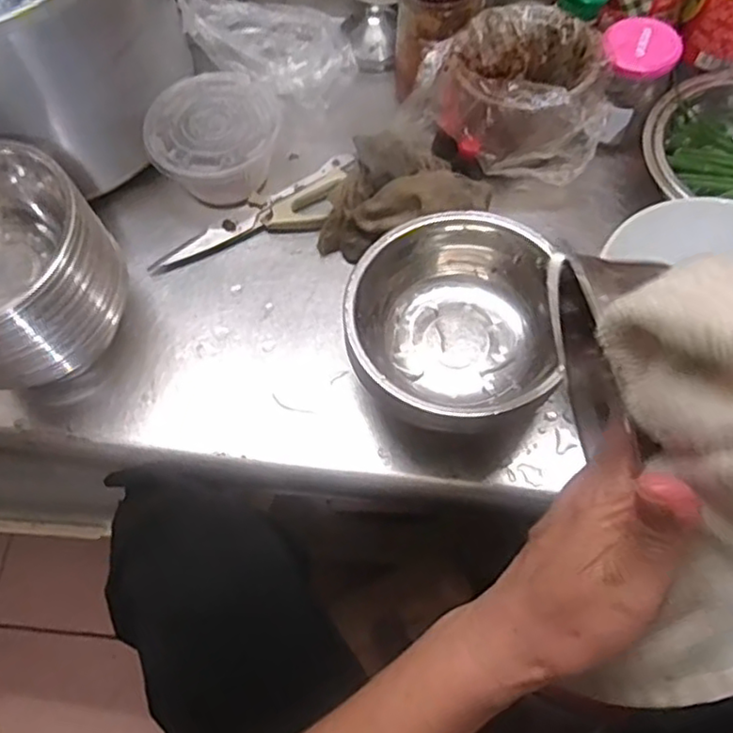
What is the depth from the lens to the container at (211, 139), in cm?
55.3
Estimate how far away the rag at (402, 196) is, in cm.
52.7
